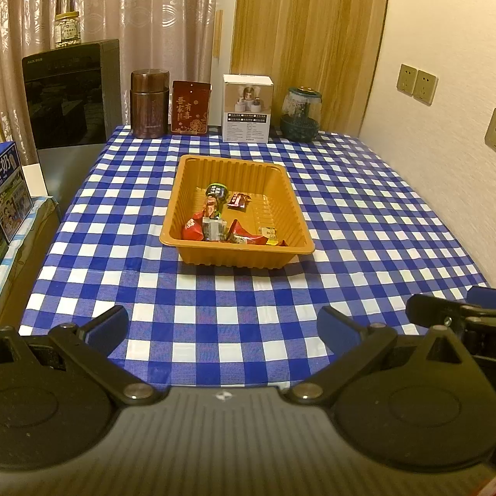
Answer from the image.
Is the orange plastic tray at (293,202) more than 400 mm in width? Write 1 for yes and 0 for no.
0
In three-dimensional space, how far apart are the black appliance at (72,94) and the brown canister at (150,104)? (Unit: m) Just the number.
0.356
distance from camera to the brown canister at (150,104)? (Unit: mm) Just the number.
729
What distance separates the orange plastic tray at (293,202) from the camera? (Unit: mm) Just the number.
485
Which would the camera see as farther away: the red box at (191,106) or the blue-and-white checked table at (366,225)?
red box
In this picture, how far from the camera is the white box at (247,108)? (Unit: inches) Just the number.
29.2
